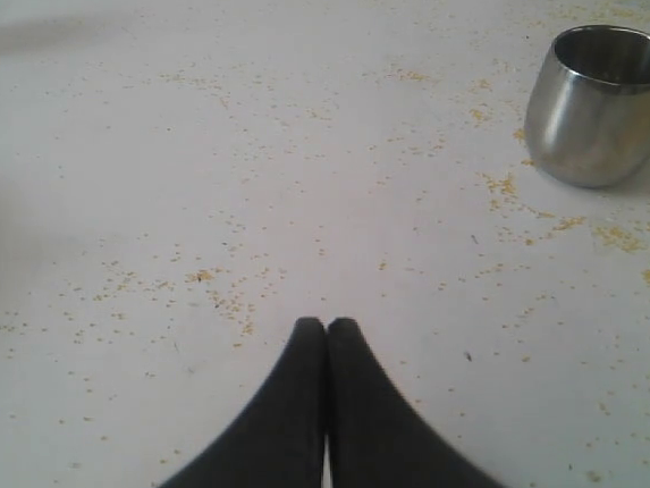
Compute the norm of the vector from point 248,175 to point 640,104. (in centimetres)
22.8
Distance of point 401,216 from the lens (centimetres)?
33.3
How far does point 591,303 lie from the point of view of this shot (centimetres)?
28.4
